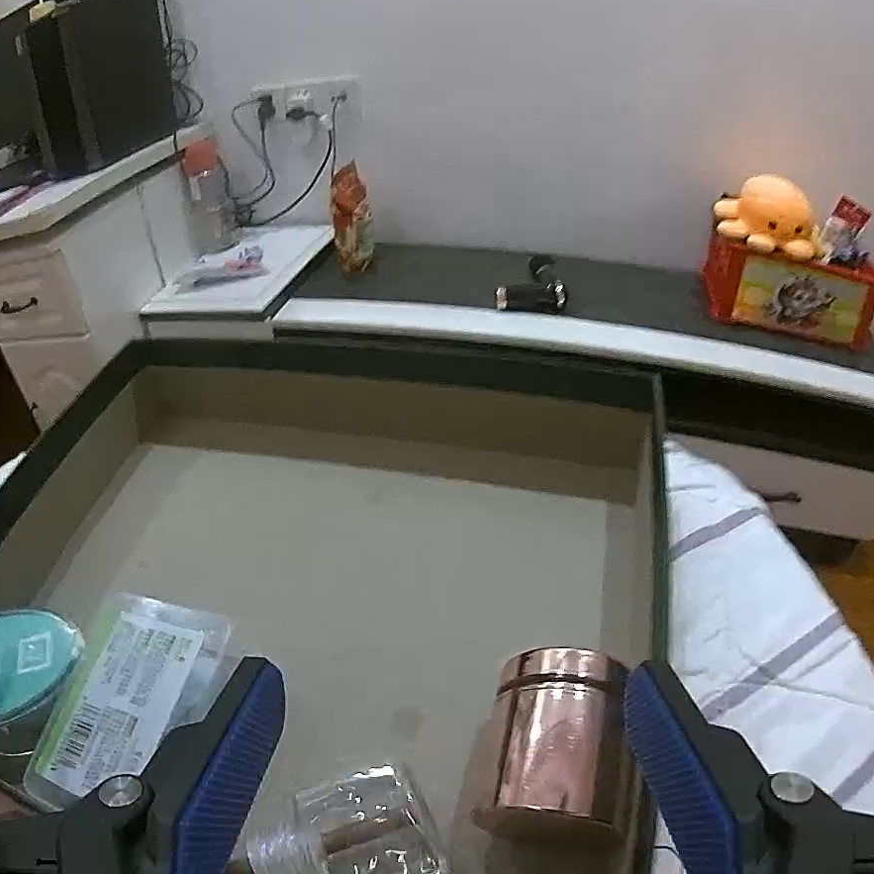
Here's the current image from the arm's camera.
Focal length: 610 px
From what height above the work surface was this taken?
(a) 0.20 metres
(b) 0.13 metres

a

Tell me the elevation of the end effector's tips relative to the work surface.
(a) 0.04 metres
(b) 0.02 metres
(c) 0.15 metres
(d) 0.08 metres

d

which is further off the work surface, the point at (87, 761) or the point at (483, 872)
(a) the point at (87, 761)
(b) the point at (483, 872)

a

